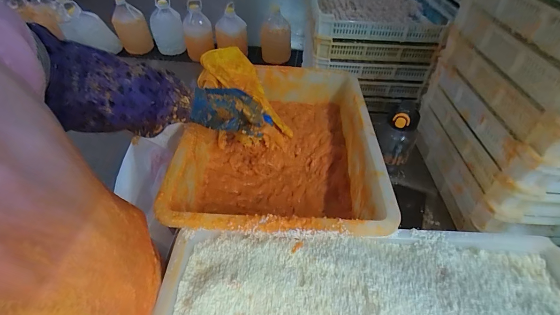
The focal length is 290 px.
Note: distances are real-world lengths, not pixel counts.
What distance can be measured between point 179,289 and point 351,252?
0.25 metres

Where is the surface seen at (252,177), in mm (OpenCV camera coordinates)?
(-66, 48, 688)

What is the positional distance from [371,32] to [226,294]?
37.45 inches

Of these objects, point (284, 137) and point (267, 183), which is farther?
point (284, 137)

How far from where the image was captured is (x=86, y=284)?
23.0cm

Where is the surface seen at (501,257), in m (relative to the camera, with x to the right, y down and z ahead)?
(0.370, 0.167, 0.489)

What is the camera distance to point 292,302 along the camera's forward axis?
0.40 m

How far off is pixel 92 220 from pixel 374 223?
37.2 cm

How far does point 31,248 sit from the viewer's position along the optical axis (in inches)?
7.79

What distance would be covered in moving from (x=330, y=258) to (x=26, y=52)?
0.42 metres

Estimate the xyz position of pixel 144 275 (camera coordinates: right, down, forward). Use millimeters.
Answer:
(-148, 129, 321)

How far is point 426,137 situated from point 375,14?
827 millimetres

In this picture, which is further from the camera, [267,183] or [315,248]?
[267,183]

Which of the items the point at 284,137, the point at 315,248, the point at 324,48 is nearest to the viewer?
the point at 315,248

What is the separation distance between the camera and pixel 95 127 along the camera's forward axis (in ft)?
1.56

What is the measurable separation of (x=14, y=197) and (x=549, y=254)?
712 mm

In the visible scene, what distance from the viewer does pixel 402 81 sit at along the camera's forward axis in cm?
108.6

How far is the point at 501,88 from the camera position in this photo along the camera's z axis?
57.7 centimetres

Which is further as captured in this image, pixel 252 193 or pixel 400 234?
pixel 252 193

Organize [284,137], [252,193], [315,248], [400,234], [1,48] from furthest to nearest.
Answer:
1. [284,137]
2. [252,193]
3. [400,234]
4. [315,248]
5. [1,48]

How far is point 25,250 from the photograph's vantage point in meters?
0.19

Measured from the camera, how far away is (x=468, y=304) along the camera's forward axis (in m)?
0.36

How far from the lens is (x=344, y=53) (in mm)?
1018
